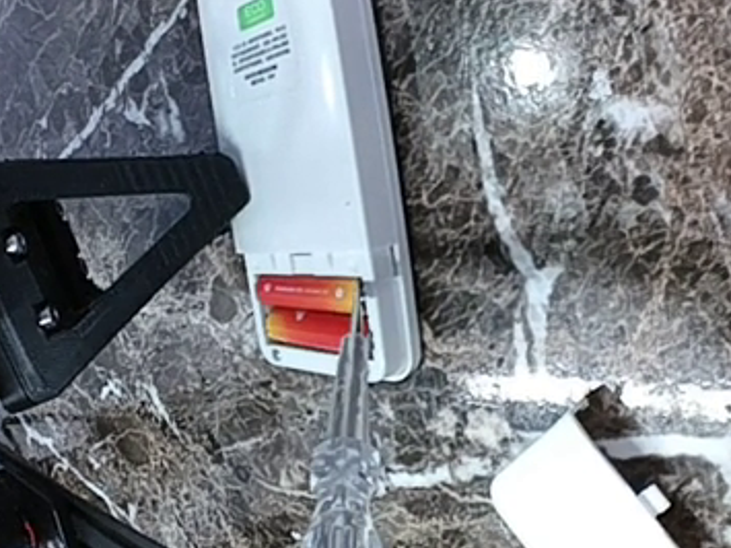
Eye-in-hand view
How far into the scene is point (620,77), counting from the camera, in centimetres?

13.1 centimetres

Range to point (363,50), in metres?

0.163 metres

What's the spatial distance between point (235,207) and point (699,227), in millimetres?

118 millimetres

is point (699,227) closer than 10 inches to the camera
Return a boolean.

true

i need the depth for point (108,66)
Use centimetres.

26.5 centimetres

